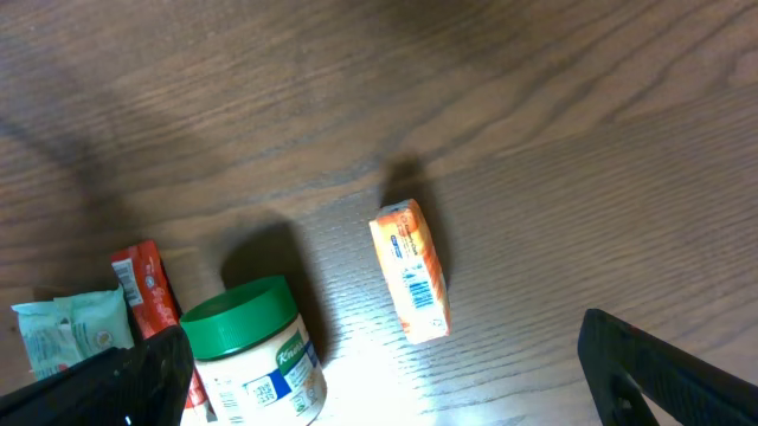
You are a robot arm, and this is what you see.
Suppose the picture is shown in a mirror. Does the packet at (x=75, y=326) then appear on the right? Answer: yes
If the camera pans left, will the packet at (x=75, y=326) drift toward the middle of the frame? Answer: yes
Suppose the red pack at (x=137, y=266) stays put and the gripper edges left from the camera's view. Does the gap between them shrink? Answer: yes
